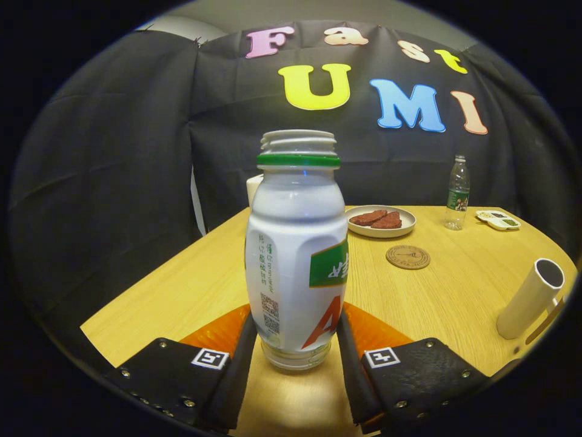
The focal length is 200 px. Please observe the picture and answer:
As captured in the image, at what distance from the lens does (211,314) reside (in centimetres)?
23.9

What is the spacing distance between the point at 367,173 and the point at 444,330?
2.218 feet

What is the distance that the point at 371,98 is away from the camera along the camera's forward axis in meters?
0.61

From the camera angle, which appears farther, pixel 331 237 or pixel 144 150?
pixel 144 150

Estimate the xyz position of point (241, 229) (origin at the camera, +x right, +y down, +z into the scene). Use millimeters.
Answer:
(-137, 33, 536)

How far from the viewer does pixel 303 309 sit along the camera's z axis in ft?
0.29

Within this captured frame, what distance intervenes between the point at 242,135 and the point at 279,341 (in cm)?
80.0

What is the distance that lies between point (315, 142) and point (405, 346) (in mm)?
116

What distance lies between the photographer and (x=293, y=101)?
655 mm

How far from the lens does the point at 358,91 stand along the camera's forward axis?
606 millimetres

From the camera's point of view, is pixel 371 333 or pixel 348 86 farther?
pixel 348 86

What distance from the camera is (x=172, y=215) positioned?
691 millimetres

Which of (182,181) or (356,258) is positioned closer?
(356,258)

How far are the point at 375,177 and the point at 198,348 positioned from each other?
78.9cm

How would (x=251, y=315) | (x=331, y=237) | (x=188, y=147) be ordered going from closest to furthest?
(x=331, y=237)
(x=251, y=315)
(x=188, y=147)

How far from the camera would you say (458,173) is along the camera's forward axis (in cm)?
38.2

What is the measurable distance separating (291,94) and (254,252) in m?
0.80

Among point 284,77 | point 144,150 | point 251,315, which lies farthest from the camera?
point 284,77

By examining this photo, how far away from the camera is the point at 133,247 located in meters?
0.54

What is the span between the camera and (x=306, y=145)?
82 millimetres

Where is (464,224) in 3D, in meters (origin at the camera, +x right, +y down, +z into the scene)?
(0.512, 0.014, 0.420)

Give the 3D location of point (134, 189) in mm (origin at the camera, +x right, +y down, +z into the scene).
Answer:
(-547, -122, 525)

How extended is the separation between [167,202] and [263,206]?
74.7cm
